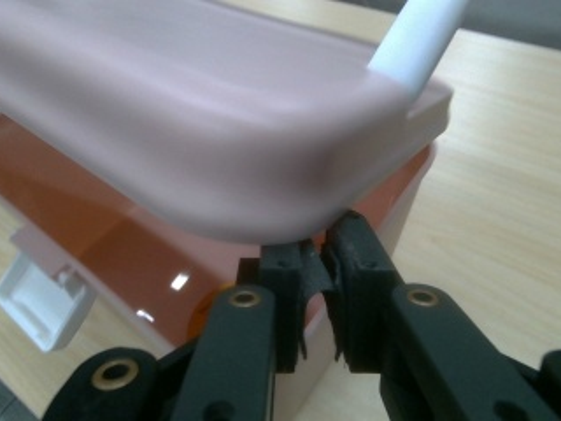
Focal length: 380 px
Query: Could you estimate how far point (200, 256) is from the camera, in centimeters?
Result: Roughly 30.1 centimeters from the viewpoint.
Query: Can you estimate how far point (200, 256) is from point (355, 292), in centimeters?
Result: Around 24.1 centimeters, point to point.
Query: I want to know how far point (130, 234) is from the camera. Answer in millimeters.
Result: Point (130, 234) sits about 316 millimeters away.
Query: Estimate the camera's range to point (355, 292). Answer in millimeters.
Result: The camera is 74 millimeters from point (355, 292).
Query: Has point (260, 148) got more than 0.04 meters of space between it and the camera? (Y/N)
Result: Y.
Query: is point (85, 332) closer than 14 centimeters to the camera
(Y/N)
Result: N.
